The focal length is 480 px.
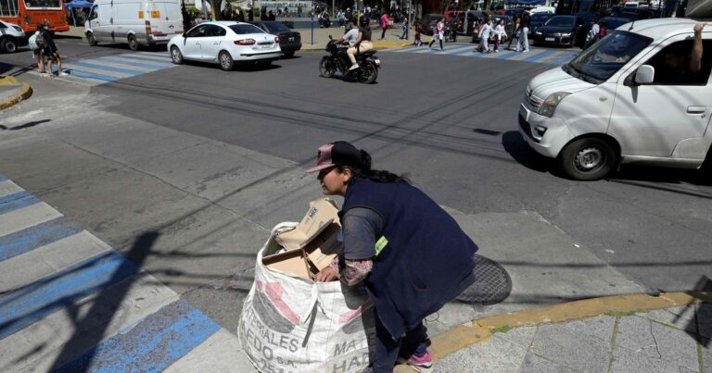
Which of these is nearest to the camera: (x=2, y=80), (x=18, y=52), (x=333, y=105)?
(x=333, y=105)

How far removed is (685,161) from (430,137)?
3772mm

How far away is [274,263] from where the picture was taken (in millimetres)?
3027

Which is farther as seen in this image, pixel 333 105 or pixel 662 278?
pixel 333 105

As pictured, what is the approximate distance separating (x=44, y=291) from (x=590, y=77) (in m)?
6.61

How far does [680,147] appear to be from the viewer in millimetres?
5910

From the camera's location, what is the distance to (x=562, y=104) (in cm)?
613

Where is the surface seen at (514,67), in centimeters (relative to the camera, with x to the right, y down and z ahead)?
(573, -433, 1731)

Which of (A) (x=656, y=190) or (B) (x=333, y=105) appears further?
(B) (x=333, y=105)

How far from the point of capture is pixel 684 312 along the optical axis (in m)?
3.66

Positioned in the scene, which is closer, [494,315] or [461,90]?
[494,315]

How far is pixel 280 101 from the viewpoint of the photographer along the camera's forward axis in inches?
444

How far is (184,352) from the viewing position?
10.7ft

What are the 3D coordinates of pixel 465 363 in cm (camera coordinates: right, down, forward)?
(73, 117, 316)

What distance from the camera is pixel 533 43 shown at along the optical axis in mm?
26922

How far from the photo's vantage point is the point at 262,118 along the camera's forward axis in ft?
32.0

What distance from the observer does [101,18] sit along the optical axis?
22641 millimetres

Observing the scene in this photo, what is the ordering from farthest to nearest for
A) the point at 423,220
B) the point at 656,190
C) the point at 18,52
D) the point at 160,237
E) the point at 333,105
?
1. the point at 18,52
2. the point at 333,105
3. the point at 656,190
4. the point at 160,237
5. the point at 423,220

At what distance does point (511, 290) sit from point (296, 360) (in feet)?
6.88

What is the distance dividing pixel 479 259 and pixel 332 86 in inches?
382

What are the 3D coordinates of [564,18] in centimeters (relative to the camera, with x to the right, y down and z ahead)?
(1084, -874, 2488)

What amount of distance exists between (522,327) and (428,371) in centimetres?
88

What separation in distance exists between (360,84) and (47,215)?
9.52 meters
